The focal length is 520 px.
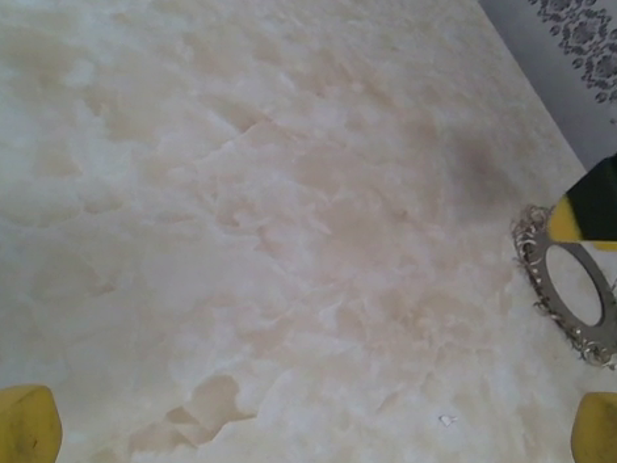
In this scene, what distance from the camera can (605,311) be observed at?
0.504 metres

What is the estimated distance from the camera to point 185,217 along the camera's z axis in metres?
0.295

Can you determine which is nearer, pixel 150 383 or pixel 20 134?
pixel 150 383

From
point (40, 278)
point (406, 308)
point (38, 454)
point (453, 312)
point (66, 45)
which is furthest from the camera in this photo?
point (453, 312)

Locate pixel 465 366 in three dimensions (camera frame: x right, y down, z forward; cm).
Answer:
(11.0, 9.5, 36.1)

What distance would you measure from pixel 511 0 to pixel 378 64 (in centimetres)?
40.9

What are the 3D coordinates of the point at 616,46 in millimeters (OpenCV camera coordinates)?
(408, -246, 673)

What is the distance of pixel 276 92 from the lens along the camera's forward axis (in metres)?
0.392

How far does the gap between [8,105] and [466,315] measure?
328mm

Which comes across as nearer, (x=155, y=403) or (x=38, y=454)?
(x=38, y=454)

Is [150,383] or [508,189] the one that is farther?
[508,189]

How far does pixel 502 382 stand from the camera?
0.375 metres

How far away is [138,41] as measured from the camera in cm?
33.9

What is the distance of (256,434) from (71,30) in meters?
0.260

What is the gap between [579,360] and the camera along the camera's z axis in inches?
17.43

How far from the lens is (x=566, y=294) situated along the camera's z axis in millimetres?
483

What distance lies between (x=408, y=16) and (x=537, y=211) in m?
0.263

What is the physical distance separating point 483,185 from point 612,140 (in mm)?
322

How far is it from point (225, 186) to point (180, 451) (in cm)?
15.5

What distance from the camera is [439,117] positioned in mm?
511

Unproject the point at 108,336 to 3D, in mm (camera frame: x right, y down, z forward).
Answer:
(-93, 49, 241)

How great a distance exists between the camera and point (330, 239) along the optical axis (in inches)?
13.72

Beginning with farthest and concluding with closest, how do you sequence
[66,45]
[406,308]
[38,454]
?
[406,308] → [66,45] → [38,454]
